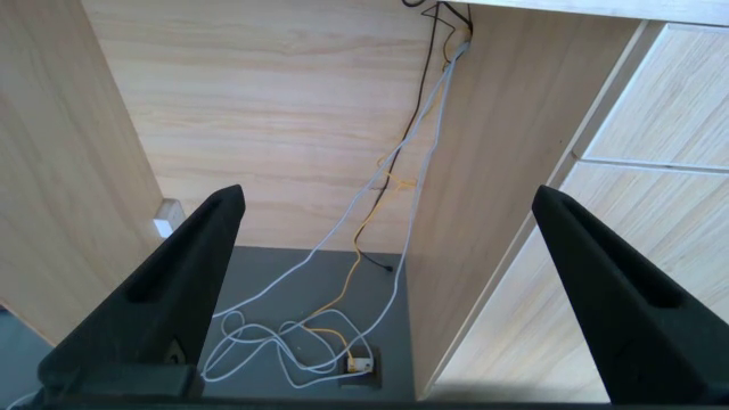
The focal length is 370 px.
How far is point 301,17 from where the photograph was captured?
74.9cm

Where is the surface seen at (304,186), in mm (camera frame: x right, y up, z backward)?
(-165, 81, -1061)

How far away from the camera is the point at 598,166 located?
0.373 meters

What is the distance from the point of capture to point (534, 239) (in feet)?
1.524

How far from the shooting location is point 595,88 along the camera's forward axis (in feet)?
1.148

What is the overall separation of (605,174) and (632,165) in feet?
0.077

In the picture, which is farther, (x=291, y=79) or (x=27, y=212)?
(x=291, y=79)

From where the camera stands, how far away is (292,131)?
936 mm

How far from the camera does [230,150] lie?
0.982m

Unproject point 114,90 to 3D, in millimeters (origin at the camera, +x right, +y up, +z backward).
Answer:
(-552, 278, -848)

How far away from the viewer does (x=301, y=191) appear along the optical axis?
3.531ft

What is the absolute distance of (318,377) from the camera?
101.6cm

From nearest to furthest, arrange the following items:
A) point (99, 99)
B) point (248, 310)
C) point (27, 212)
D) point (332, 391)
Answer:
point (27, 212), point (99, 99), point (332, 391), point (248, 310)

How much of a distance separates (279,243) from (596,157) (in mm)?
1013

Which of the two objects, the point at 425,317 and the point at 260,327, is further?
the point at 260,327

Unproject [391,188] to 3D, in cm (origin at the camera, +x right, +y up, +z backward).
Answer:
(7.3, 7.4, -105.6)

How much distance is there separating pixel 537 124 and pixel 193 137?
2.649ft

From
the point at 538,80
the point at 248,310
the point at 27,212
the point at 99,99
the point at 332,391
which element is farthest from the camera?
the point at 248,310

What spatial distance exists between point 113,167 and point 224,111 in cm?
27.6

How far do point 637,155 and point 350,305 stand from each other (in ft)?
2.908

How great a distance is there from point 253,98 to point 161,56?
200mm

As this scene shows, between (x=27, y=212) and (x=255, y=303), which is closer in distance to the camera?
(x=27, y=212)

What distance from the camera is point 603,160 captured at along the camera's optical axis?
367mm
